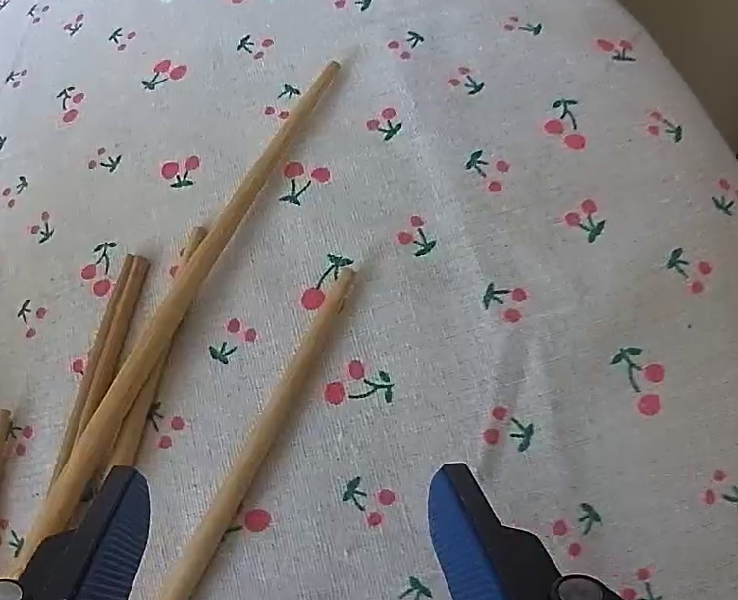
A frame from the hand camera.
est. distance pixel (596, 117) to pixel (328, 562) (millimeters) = 147
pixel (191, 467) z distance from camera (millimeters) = 154
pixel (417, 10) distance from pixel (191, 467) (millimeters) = 165
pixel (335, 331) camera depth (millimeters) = 161
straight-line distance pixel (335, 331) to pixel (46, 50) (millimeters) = 181
